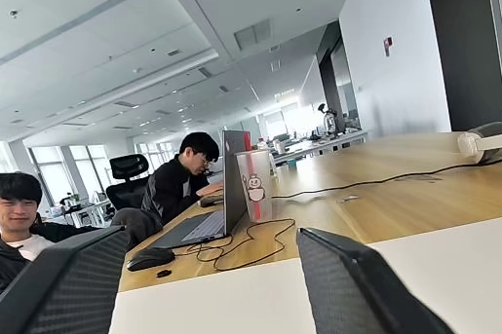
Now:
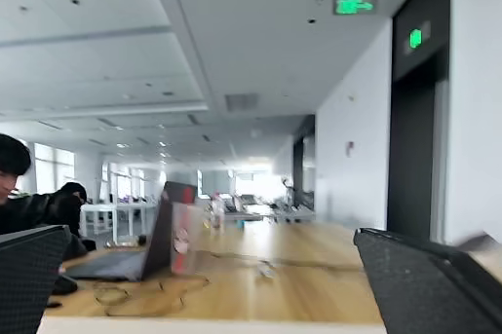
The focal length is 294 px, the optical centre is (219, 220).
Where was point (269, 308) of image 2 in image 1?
[377, 227]
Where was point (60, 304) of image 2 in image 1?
[170, 271]
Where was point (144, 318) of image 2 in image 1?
[255, 265]
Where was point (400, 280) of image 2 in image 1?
on the gripper
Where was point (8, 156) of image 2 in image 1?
moved
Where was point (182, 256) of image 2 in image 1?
[259, 203]
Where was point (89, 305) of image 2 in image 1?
[195, 266]
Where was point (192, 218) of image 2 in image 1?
[259, 163]
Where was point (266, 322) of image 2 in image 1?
[385, 240]
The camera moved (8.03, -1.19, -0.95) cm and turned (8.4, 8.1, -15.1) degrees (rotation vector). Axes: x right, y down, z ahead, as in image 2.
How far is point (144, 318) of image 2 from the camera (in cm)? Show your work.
Match in image 1: (255, 265)
Lens distortion: small
Without the rotation = (255, 265) rotated by (-8.4, -8.1, 15.1) degrees = (195, 312)
Disparity in x = 195 - 144 = 51 px
Pixels from centre = 195 - 219 = -24 px
Depth = (focal length * move right - pixels from centre * move ahead) / disparity = (294 * 8.03 - (-24) * (-0.95)) / 51 = (2360.82 - 22.8) / 51 = 2338.02 / 51 = 45.8 cm
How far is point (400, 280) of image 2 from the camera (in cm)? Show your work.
Match in image 1: it moves with the camera, so can't triangulate
Estimated depth ≈ 6.8 cm
